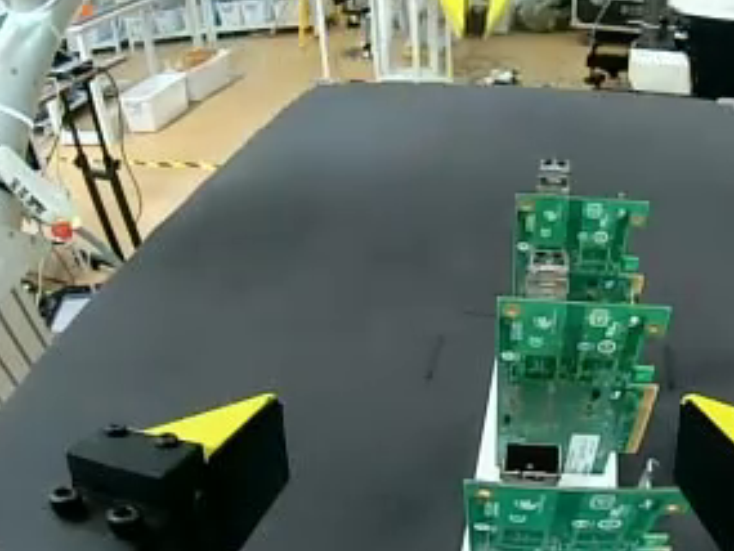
The range from the camera to the spot at pixel column 668, row 83 is 2.16 m.
Of the spot at pixel column 227, row 32 and the spot at pixel column 137, row 140, the one sitting further away is the spot at pixel column 227, row 32.
In the depth comparison of the spot at pixel column 106, row 171 and the spot at pixel column 209, row 153, the closer one is the spot at pixel column 106, row 171.
